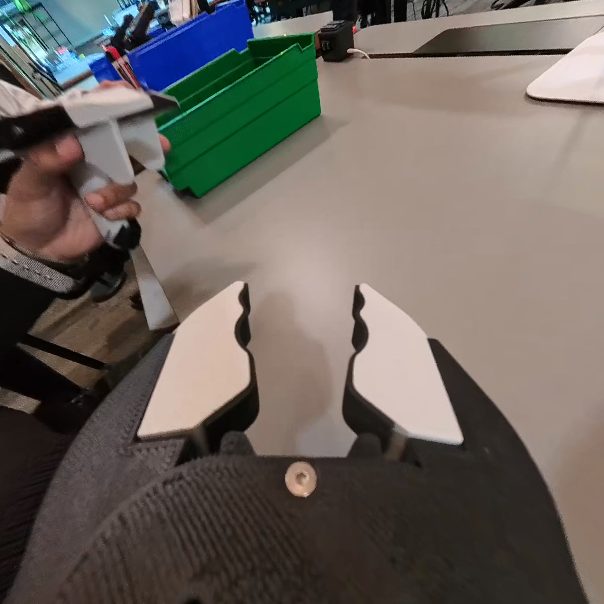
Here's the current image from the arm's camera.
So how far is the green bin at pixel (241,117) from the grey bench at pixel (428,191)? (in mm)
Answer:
289 mm
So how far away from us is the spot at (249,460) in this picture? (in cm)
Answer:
5.3 cm
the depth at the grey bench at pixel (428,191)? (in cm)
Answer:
26.9 cm
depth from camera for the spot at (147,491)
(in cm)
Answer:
4.9 cm
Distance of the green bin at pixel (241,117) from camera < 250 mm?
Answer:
no
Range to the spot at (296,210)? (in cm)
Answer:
31.9 cm
